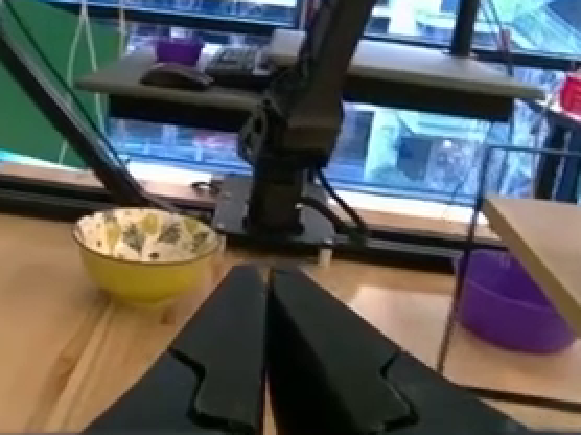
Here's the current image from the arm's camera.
(1) If the robot turned its wrist camera as little as possible so that the purple bowl @ (x=510, y=316) ended up dead centre, would it turn left or right?
Solution: right
(2) After a quarter turn to the right, which edge would the purple bowl @ (x=510, y=316) be closer to, the top or bottom?
Solution: bottom
